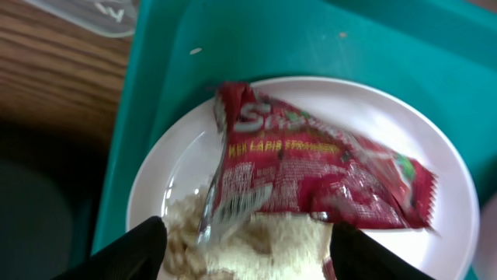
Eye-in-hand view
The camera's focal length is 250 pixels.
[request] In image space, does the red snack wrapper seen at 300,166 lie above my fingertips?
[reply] Yes.
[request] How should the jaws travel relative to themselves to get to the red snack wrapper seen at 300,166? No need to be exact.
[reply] Seen from the gripper's frame, the fingertips reach the red snack wrapper seen at 300,166 by moving 25 millimeters to the right, 8 millimeters up and 32 millimeters forward.
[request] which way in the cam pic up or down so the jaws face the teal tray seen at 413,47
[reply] In the camera picture, the jaws need to travel toward the teal tray seen at 413,47 by going up.
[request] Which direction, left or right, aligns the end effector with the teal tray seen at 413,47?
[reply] With the gripper as reference, the teal tray seen at 413,47 sits to the right.
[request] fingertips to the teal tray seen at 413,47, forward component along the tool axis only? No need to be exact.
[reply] The approach-axis offset between the TCP and the teal tray seen at 413,47 is 59 millimeters.
